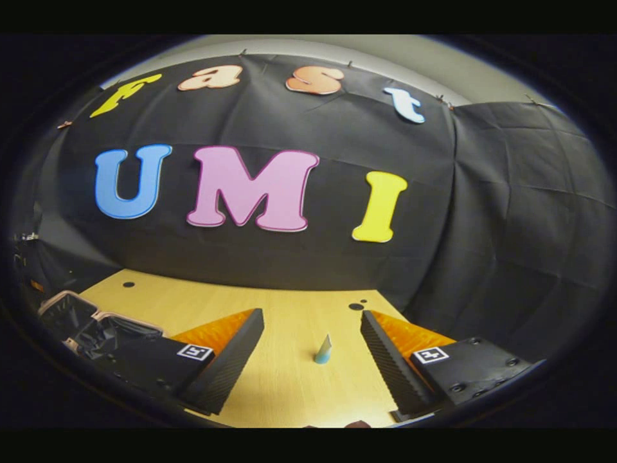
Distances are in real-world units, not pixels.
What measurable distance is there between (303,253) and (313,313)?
232mm

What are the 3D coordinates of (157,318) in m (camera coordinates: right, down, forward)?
(-0.466, 0.285, 0.381)

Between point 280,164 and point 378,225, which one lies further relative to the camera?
point 378,225

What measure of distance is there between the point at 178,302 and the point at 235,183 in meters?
0.482

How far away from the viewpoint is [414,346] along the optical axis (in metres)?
0.074

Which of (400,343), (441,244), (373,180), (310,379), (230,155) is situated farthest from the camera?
(441,244)

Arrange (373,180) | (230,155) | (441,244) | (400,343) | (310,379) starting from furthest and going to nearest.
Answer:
(441,244), (373,180), (230,155), (310,379), (400,343)

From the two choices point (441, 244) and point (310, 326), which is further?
point (441, 244)

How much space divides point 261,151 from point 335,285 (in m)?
0.603

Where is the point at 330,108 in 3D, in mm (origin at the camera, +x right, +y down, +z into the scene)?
(68, -471, 510)

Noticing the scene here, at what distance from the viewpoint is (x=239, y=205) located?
0.552m

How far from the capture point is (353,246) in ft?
2.246

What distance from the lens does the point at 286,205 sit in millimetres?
584

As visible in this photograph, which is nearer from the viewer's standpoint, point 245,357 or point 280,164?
point 245,357

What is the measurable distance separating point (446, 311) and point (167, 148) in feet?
4.570

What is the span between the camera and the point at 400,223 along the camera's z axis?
696mm

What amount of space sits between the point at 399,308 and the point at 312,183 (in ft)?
2.727

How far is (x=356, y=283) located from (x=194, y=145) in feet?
2.707

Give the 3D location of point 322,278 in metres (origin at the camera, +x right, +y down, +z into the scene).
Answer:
(0.051, 0.198, 0.707)

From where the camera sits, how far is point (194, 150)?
45.8 cm

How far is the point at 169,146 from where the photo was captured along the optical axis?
16.65 inches

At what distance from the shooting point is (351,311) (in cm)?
60.4

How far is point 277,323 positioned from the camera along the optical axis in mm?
497
